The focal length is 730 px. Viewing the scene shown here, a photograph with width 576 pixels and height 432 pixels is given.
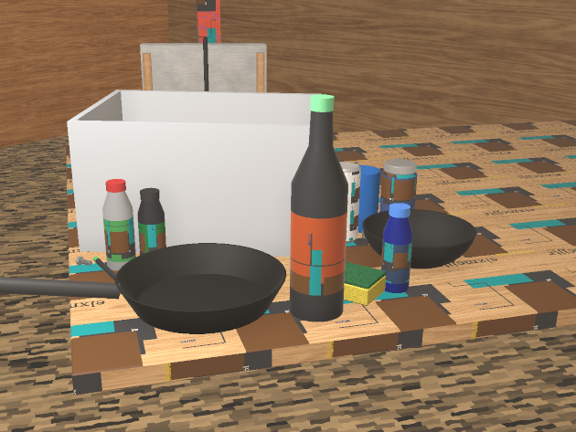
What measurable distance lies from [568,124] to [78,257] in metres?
1.643

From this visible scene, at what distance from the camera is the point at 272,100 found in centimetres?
142.3

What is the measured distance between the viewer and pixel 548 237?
1315mm

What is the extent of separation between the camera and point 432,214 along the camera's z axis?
4.164 ft

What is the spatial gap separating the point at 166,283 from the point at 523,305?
526mm

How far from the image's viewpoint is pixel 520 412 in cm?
192.7

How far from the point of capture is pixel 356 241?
1286mm

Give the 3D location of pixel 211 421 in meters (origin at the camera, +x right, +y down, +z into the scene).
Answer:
(-0.197, 0.531, 1.874)

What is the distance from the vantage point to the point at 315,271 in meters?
0.971

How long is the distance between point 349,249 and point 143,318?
0.411 metres

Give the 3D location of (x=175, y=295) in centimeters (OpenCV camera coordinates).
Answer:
(-16.4, 11.6, 106.1)

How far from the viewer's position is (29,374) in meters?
2.077

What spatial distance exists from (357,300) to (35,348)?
1485 millimetres

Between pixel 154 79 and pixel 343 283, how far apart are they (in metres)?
1.667

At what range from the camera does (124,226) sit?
113.3cm

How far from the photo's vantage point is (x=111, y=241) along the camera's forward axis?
1.139 m

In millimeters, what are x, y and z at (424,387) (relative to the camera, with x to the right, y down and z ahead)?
(383, 482, 2035)

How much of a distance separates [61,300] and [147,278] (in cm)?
156.5
